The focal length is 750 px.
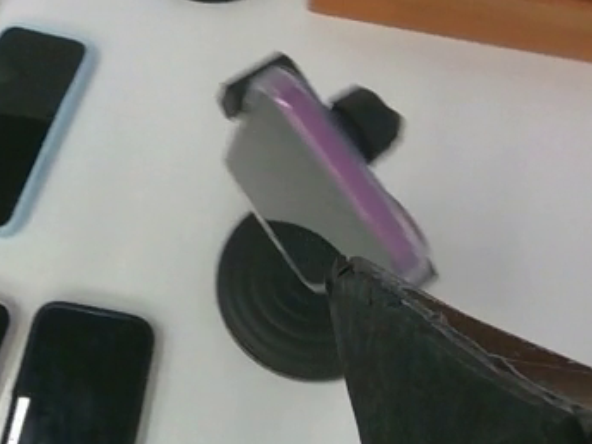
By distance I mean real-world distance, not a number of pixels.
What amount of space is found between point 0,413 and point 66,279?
88mm

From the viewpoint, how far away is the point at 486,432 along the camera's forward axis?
9.5 centimetres

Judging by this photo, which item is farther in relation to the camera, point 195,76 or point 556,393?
point 195,76

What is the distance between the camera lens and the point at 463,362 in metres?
0.10

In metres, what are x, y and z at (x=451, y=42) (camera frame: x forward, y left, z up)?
(0.512, -0.097, 0.117)

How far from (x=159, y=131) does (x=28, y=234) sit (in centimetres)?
10.9

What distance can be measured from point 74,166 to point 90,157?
0.038 feet

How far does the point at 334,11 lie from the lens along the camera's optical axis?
1.675ft

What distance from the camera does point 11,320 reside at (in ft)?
1.41

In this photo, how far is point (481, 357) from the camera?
0.10 metres

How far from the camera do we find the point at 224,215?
463 mm

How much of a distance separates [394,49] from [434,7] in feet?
0.12

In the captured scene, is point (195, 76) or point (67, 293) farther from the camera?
point (195, 76)

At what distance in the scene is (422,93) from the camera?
498mm

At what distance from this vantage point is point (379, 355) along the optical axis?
129 mm

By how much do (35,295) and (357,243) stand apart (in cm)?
27.3

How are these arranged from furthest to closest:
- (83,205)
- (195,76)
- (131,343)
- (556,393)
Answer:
(195,76)
(83,205)
(131,343)
(556,393)

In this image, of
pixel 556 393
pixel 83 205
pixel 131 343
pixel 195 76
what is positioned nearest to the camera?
pixel 556 393

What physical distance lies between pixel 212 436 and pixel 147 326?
71 mm

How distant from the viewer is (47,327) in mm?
426

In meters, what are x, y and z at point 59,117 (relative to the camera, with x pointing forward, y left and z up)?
(0.474, 0.157, 0.069)

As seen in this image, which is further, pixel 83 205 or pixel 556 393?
pixel 83 205

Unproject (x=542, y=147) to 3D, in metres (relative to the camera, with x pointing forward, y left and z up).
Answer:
(0.488, -0.143, 0.046)
